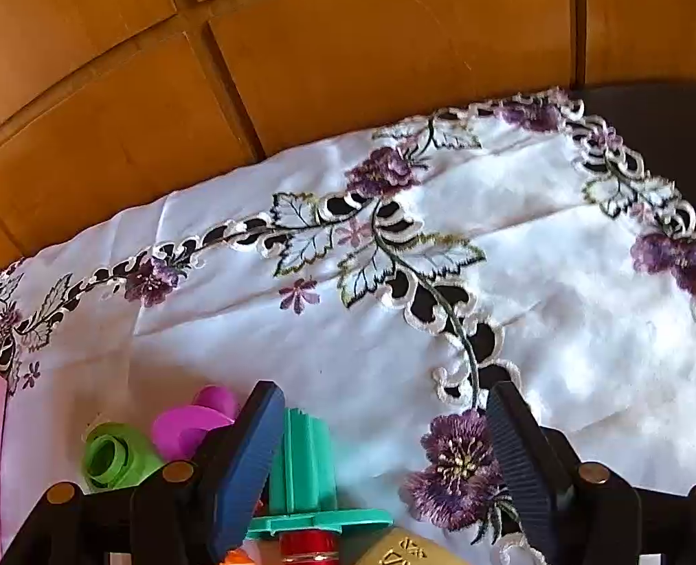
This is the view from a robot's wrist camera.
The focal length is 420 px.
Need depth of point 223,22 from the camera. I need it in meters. 0.333 m
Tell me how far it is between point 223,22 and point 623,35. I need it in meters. 0.444 m
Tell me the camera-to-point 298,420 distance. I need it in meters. 0.189 m
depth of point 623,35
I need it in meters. 0.355 m
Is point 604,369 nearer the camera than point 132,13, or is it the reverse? point 604,369
